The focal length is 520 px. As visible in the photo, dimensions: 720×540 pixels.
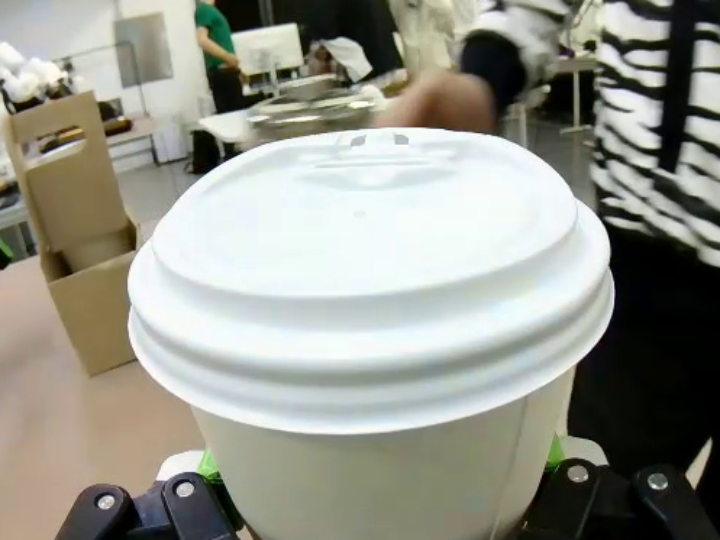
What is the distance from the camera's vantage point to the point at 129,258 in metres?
0.392

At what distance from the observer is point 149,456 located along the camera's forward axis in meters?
0.311

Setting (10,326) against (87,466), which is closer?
(87,466)

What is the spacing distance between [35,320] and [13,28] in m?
6.321

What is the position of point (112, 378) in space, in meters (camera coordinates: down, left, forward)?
(0.090, 0.204, 0.397)

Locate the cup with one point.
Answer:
(374, 284)

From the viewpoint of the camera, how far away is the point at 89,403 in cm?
36.9

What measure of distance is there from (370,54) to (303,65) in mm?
2364

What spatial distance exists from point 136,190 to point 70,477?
478.5 centimetres

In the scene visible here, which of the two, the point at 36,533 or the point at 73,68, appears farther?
the point at 73,68

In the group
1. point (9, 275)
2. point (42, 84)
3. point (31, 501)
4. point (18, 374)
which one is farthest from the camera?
point (42, 84)

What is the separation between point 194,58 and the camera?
594.7cm

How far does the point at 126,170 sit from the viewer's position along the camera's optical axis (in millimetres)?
5509

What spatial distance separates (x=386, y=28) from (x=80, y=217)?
107.25 inches

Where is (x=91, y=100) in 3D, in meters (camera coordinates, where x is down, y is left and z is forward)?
(-0.151, 0.238, 0.412)

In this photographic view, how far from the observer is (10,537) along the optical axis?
243 mm

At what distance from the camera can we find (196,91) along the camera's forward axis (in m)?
6.060

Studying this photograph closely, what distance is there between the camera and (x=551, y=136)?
4931 millimetres
